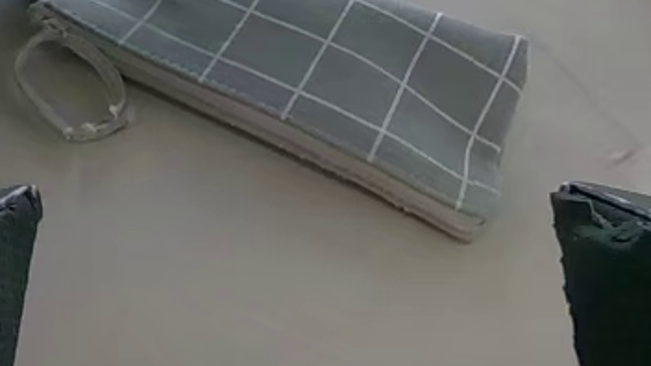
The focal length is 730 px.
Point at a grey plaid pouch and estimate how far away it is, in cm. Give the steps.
Location: (381, 89)
Edge pixels: (33, 13), (505, 133)
Apparent span = √((505 - 33)² + (133 - 13)²) = 487 px
Physical span ≈ 22.9 cm
Depth = focal length · physical span / apparent span = 730 · 22.9 / 487 = 34.3 cm
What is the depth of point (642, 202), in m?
0.086
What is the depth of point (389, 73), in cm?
34.6
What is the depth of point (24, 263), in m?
0.097
